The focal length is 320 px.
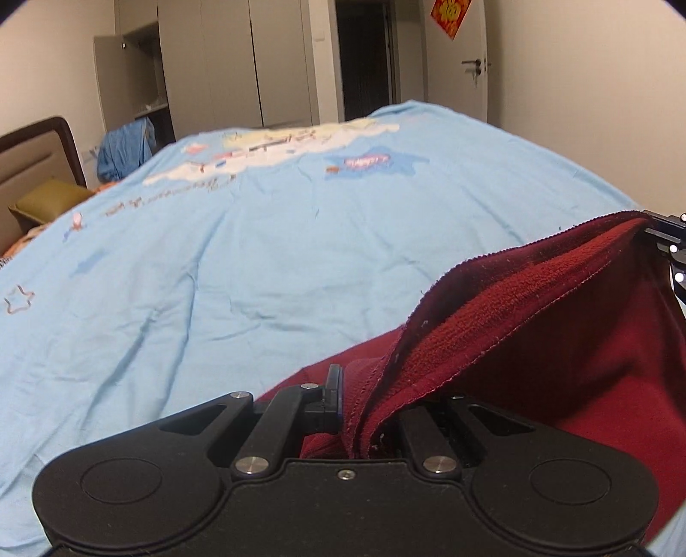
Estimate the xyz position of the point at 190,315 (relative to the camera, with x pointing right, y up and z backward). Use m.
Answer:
(-0.176, -0.023, -0.330)

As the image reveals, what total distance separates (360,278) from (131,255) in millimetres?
417

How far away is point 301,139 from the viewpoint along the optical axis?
1131 mm

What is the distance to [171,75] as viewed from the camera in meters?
1.959

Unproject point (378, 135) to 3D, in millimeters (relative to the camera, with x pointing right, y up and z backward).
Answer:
(109, 552, -1009)

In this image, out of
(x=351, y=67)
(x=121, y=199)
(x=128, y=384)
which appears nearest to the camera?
(x=128, y=384)

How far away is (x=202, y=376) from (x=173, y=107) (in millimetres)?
2887

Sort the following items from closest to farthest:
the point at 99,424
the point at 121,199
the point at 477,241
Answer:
1. the point at 99,424
2. the point at 477,241
3. the point at 121,199

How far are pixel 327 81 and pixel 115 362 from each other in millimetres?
2761

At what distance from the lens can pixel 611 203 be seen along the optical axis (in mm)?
494

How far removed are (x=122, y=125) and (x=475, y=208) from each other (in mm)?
3001

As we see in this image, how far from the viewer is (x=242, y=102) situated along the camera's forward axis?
2254 millimetres

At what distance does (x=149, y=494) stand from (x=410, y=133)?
115.4cm

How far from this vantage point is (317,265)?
15.75 inches

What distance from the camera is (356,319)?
32.0cm

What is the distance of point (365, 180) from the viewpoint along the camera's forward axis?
0.638 m

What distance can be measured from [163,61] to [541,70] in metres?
2.949

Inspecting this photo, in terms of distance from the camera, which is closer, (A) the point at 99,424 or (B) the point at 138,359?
(A) the point at 99,424

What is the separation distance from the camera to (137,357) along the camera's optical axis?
0.898 feet

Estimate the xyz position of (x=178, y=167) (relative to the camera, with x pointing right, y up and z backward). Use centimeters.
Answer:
(-63.6, 48.3, -102.4)

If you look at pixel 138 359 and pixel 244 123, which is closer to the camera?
pixel 138 359

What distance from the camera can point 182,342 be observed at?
0.295 metres

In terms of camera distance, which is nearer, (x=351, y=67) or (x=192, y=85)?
(x=192, y=85)
